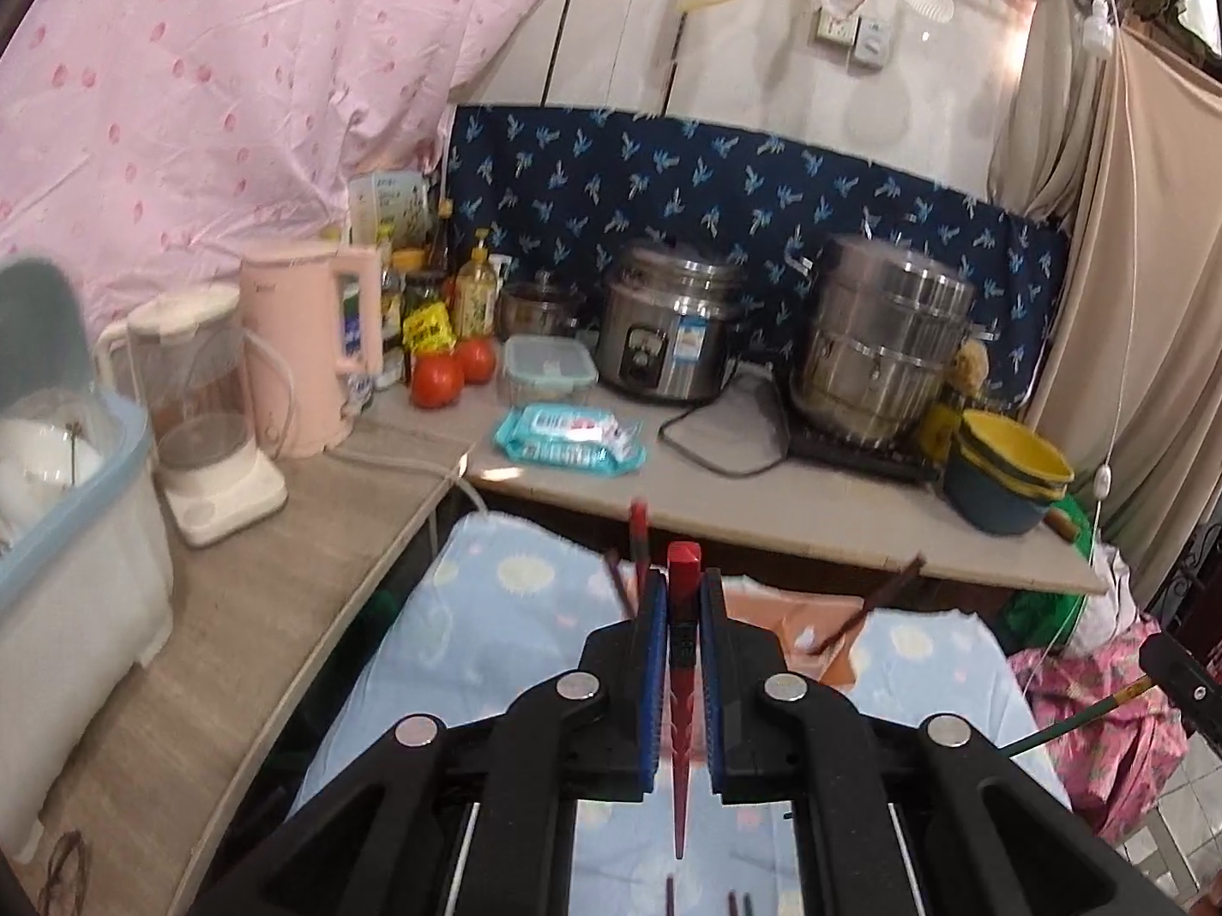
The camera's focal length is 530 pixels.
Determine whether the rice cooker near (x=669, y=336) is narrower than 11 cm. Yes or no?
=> No
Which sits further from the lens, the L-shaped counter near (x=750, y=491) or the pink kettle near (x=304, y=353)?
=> The L-shaped counter
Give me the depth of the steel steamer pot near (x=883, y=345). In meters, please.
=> 0.755 m
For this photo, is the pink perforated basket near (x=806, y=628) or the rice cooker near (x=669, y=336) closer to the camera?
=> The pink perforated basket
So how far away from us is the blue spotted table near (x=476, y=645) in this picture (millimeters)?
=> 423 mm
